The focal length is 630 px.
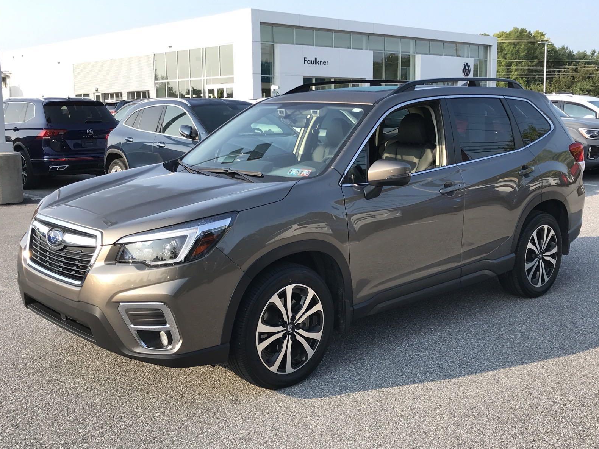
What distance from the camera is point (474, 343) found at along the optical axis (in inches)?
178

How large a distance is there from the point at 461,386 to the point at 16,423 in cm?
253

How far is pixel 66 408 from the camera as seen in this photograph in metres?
3.51

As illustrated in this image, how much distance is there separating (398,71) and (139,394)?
165 feet

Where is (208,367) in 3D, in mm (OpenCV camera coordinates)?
(-590, 928, 4082)

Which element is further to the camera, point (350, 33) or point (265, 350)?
point (350, 33)

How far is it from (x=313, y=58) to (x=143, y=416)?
1709 inches

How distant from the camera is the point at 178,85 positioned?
4728 centimetres

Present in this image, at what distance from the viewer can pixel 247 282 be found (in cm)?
344

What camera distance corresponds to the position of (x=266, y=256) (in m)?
3.51

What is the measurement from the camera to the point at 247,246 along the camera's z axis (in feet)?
11.2

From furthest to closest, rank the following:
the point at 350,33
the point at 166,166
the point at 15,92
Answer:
1. the point at 15,92
2. the point at 350,33
3. the point at 166,166

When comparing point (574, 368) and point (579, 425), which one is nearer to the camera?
point (579, 425)

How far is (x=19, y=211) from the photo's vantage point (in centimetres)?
1013

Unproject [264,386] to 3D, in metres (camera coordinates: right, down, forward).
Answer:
(-0.20, 0.95, 3.70)

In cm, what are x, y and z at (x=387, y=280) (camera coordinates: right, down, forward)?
(59, 38, 422)

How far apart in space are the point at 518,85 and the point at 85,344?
13.6 feet

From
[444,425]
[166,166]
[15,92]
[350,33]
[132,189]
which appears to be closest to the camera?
[444,425]

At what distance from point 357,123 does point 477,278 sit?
1.65m

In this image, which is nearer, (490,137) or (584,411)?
(584,411)

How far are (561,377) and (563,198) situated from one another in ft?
6.90

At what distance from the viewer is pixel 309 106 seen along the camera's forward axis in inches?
182

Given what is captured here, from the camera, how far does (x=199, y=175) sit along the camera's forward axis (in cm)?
434
